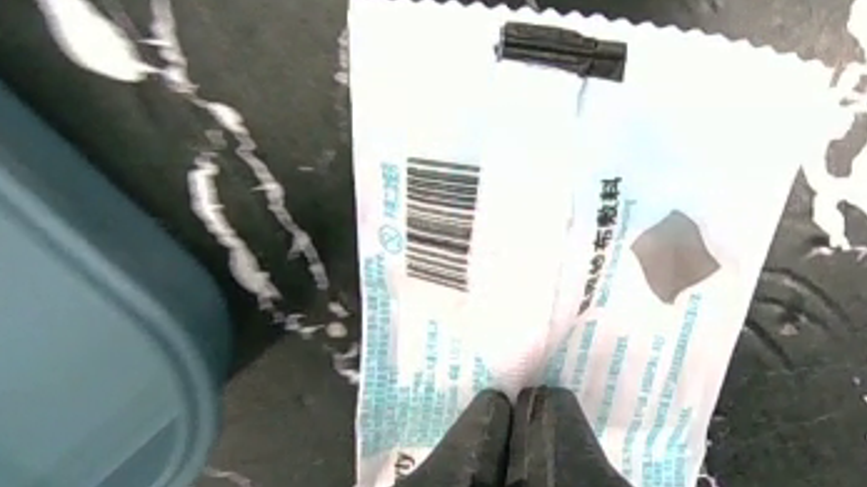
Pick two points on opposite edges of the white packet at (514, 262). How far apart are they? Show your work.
Actual span: about 5.7 cm
Endpoints: (360, 255), (759, 275)
Apparent span = sqrt((759 - 360)^2 + (275 - 255)^2) = 400 px
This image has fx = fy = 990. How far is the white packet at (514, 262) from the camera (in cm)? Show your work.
Distance from the camera = focal length * actual span / apparent span = 990 * 5.7 / 400 = 14.1 cm
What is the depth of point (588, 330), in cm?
14.6
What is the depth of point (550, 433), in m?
0.119
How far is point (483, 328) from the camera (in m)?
0.143
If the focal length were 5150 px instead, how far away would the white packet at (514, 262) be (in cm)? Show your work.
Distance from the camera = focal length * actual span / apparent span = 5150 * 5.7 / 400 = 73.4 cm
